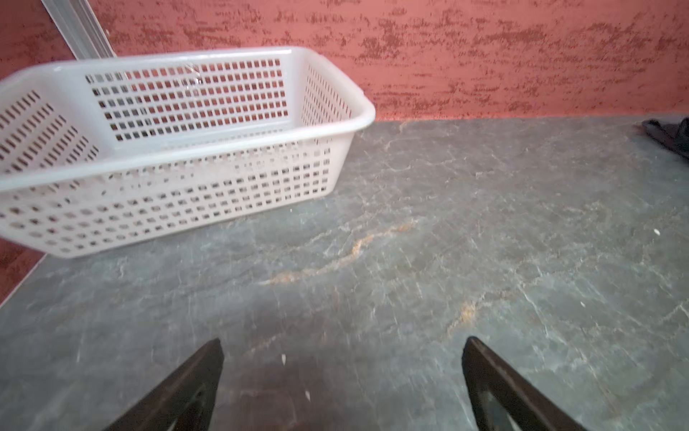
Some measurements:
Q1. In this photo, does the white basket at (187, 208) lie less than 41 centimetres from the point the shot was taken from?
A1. Yes.

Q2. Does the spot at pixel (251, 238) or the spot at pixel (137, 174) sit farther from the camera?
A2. The spot at pixel (251, 238) is farther.

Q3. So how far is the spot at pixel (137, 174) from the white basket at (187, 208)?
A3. Around 6.0 centimetres, point to point.

